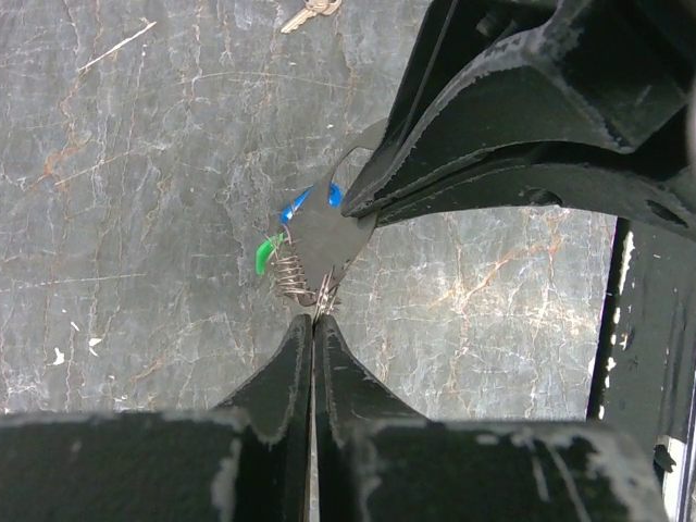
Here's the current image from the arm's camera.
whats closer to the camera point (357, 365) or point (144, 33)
point (357, 365)

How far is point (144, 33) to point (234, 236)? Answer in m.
0.174

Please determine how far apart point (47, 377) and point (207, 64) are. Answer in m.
0.247

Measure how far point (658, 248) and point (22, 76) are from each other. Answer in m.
0.478

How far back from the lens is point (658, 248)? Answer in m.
0.343

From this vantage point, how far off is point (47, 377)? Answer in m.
0.297

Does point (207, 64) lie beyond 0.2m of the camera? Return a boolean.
True

